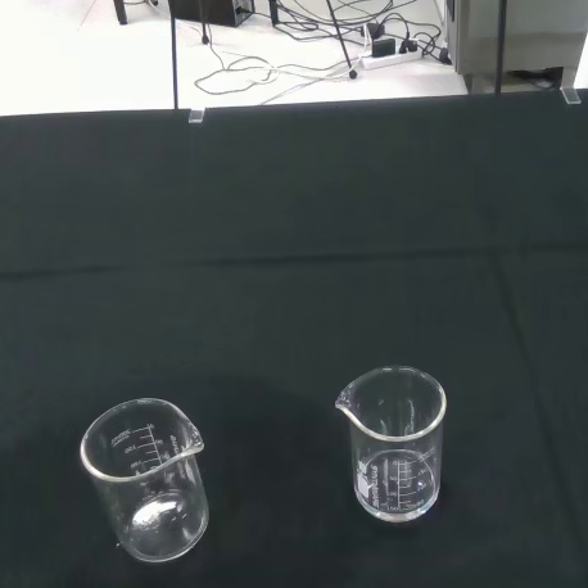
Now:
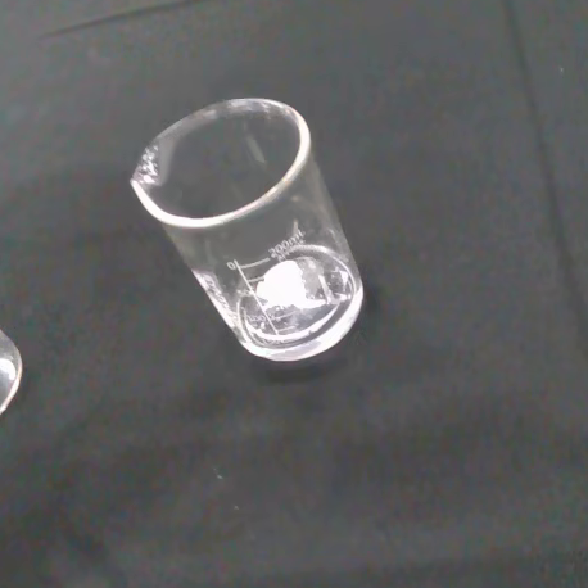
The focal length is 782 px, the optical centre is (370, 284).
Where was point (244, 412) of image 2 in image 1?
[369, 552]
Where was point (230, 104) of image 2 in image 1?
[399, 367]
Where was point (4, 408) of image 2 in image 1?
[199, 539]
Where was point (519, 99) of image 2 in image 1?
[521, 367]
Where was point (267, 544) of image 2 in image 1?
out of view
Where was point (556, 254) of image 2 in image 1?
[553, 470]
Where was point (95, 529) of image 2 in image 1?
out of view
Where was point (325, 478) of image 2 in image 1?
out of view
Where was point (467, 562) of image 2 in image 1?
out of view
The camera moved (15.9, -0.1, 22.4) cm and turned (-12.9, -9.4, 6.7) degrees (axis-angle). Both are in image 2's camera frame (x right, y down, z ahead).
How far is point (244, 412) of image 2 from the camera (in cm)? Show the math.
Same point in image 1: (369, 552)
Lens distortion: small
Without the rotation = (369, 552) rotated by (12.9, 9.4, -6.7) degrees = (516, 360)
Disparity in x = 516 - 244 = 272 px
Pixels from centre = 516 - 370 = 146 px
Depth = (focal length * move right - pixels from centre * move ahead) / disparity = (782 * 15.9 - 146 * 22.4) / 272 = (12433.8 - 3270.4) / 272 = 9163.4 / 272 = 33.7 cm
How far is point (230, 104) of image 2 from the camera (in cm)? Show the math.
Same point in image 1: (399, 367)
Lens distortion: small
Without the rotation = (399, 367) rotated by (12.9, 9.4, -6.7) degrees = (529, 178)
Disparity in x = 529 - 230 = 299 px
Pixels from centre = 529 - 370 = 159 px
Depth = (focal length * move right - pixels from centre * move ahead) / disparity = (782 * 15.9 - 159 * 22.4) / 299 = (12433.8 - 3561.6) / 299 = 8872.2 / 299 = 29.7 cm
